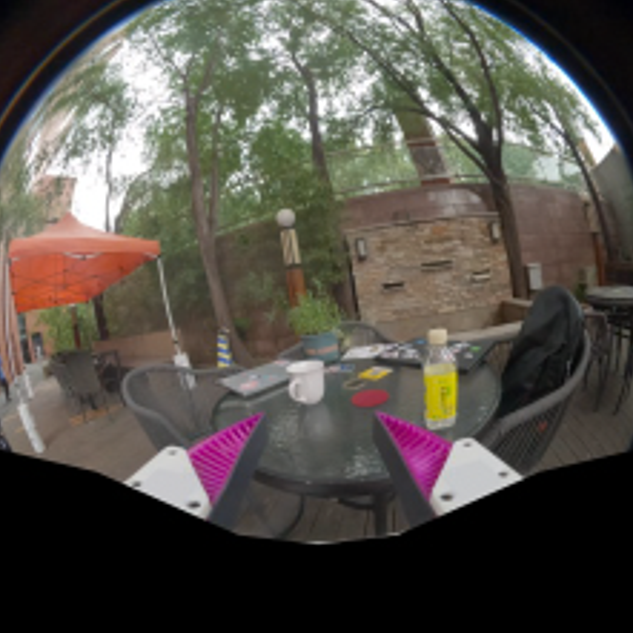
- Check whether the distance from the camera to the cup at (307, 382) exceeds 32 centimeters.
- Yes.
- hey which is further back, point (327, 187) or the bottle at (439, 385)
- Point (327, 187).
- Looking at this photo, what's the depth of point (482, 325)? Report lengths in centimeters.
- 328.7 centimeters.
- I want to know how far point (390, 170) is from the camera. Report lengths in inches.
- 121.5 inches.
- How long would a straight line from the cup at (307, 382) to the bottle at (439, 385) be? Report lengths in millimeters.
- 292 millimeters.
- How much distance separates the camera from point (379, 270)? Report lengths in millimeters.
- 3372 millimeters.
